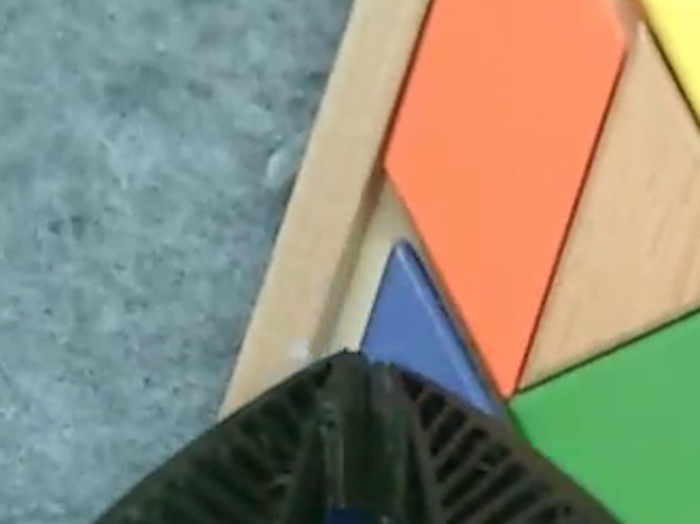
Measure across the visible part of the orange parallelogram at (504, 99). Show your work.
Physical size: about 2.6 cm
Edges: (409, 68), (599, 130)
Size in the image = sqrt((599 - 409)^2 + (130 - 68)^2) = 200 px
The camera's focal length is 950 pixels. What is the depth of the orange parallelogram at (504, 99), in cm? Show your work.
Distance from the camera = focal length * physical size / size in the image = 950 * 2.6 / 200 = 12.3 cm
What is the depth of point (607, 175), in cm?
12.2
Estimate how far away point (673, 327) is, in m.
0.117
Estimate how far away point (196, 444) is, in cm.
10.2
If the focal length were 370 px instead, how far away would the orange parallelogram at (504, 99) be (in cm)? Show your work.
Distance from the camera = focal length * physical size / size in the image = 370 * 2.6 / 200 = 4.8 cm
